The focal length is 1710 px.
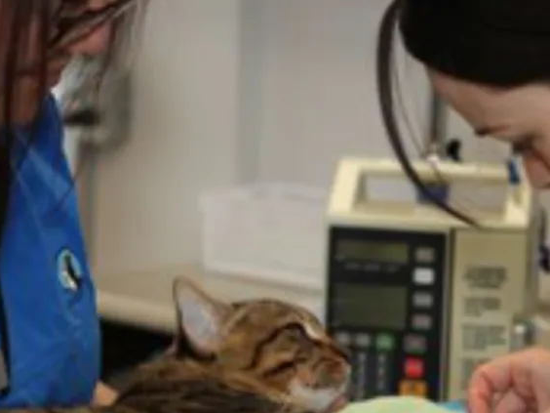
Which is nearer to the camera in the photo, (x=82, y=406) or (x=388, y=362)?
(x=82, y=406)

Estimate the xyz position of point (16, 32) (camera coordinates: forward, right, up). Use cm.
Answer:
(110, -17, 11)

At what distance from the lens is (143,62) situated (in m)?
3.11

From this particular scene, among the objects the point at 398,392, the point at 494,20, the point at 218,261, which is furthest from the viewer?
the point at 218,261

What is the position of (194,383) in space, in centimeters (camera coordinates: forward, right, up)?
(160, -7, -16)

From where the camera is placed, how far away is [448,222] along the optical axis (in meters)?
2.03

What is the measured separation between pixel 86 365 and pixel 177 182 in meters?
1.68

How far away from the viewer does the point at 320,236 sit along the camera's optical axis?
2.78 meters

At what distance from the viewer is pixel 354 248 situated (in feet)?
6.75

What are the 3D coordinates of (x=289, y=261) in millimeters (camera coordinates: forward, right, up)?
(2820, 23, -90)

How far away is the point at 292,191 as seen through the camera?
9.60 feet

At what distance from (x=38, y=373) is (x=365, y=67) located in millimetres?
1708

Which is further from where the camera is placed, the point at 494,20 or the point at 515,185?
the point at 515,185

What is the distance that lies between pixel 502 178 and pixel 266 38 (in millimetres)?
1038

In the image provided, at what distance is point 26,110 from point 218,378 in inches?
20.4

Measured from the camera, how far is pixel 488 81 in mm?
1115

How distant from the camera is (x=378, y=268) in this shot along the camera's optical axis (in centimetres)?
206

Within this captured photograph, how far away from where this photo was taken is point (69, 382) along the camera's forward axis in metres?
1.40

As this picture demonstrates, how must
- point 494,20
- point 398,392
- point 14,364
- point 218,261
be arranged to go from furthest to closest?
point 218,261 > point 398,392 > point 14,364 > point 494,20

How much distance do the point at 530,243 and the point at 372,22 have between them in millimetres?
1008

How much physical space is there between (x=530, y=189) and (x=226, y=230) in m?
0.98

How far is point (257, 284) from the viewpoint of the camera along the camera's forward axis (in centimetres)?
283

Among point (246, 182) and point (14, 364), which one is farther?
point (246, 182)
